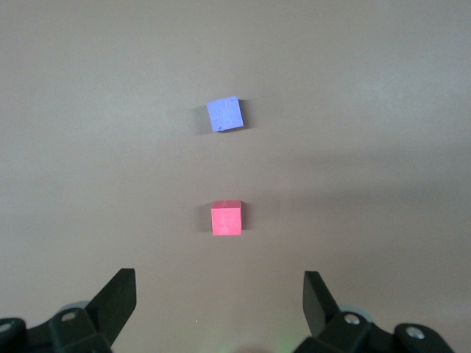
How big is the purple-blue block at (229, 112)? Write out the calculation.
Actual span ≈ 6.0 cm
Endpoints: (210, 117), (240, 110)
Span in pixels = sqrt((240 - 210)^2 + (117 - 110)^2) = 31 px
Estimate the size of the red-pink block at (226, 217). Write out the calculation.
Actual span ≈ 7.3 cm
Endpoints: (226, 201), (226, 235)
Span in pixels = 235 - 201 = 34 px
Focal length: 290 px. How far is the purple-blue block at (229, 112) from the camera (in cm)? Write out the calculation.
Distance = focal length * actual span / span in pixels = 290 * 6.0 / 31 = 56.1 cm
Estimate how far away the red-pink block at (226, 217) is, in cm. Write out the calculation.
Distance = focal length * actual span / span in pixels = 290 * 7.3 / 34 = 62.3 cm
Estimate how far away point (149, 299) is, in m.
0.693
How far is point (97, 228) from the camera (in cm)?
66.4
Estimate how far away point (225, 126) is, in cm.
55.9
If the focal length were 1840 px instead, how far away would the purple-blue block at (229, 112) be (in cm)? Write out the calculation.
Distance = focal length * actual span / span in pixels = 1840 * 6.0 / 31 = 356.1 cm
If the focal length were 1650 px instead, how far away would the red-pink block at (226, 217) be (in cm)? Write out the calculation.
Distance = focal length * actual span / span in pixels = 1650 * 7.3 / 34 = 354.3 cm
